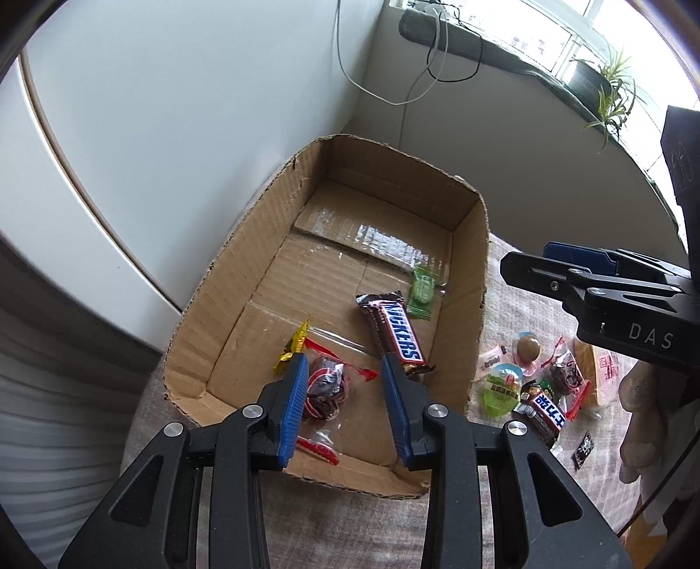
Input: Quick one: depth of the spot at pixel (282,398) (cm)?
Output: Looks like 8.2 cm.
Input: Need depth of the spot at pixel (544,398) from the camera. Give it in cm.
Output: About 19.5 cm from the camera.
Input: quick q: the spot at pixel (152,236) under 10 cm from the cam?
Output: no
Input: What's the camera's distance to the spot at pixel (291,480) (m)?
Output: It's roughly 0.154 m from the lens.
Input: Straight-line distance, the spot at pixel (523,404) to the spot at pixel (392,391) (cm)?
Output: Best guess: 20.5 cm.
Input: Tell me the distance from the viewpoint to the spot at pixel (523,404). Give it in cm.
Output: It's 20.1 cm away.
